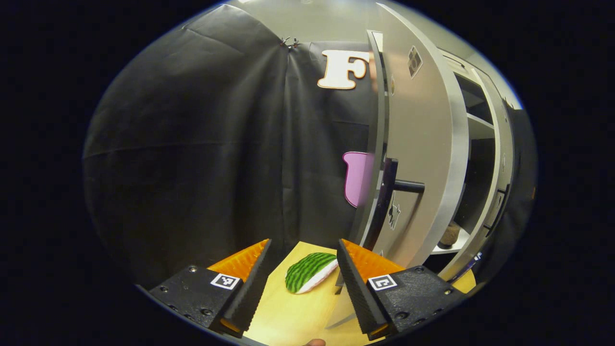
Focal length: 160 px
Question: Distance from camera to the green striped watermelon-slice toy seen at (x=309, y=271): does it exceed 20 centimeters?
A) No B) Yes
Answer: B) Yes

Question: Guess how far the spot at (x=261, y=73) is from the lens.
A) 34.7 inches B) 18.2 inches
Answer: B) 18.2 inches

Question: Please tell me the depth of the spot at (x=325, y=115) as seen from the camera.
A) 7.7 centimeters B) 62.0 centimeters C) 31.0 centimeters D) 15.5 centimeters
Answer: B) 62.0 centimeters

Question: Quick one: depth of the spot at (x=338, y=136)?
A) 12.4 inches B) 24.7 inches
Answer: B) 24.7 inches

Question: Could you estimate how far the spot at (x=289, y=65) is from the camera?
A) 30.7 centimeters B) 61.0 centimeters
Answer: B) 61.0 centimeters

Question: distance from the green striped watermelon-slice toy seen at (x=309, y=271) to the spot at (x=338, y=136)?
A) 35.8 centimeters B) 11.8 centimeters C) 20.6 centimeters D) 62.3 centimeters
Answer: D) 62.3 centimeters

